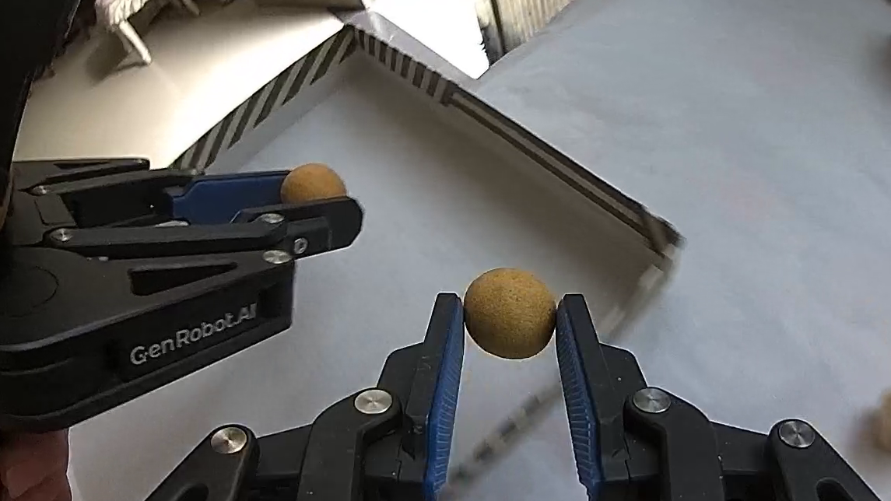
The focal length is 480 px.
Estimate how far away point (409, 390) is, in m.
0.08
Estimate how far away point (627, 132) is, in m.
0.22
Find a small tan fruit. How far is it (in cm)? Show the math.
Location: (511, 308)
Endpoints: (507, 357), (511, 268)
Span in pixels = √((511 - 507)² + (357 - 268)²) = 89 px
Physical span ≈ 2.3 cm
Depth = focal length × physical span / span in pixels = 480 × 2.3 / 89 = 12.4 cm
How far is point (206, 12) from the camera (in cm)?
225.1
